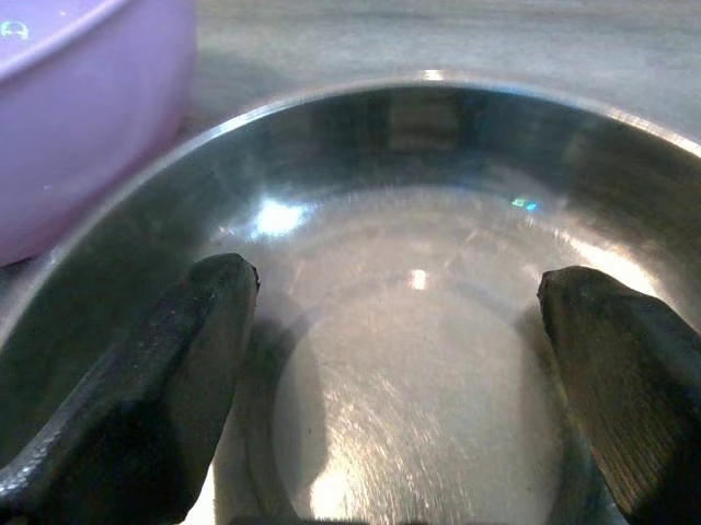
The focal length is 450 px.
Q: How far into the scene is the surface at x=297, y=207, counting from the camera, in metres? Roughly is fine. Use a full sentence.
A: The surface at x=297, y=207 has a depth from the camera of 0.12 m.
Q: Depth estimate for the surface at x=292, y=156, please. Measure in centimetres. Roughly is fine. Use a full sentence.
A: Relative to the camera, the surface at x=292, y=156 sits at a depth of 12 cm.
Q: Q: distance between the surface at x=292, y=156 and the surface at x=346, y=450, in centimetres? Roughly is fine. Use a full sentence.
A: The actual distance between the surface at x=292, y=156 and the surface at x=346, y=450 is close to 8 cm.
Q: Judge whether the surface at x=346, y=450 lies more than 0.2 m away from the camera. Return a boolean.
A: False
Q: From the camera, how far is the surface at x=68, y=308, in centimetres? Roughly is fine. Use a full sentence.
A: The distance between the lens and the surface at x=68, y=308 is 10 cm.
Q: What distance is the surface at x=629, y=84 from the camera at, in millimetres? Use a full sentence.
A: Seen from the camera, the surface at x=629, y=84 lies at a depth of 144 mm.
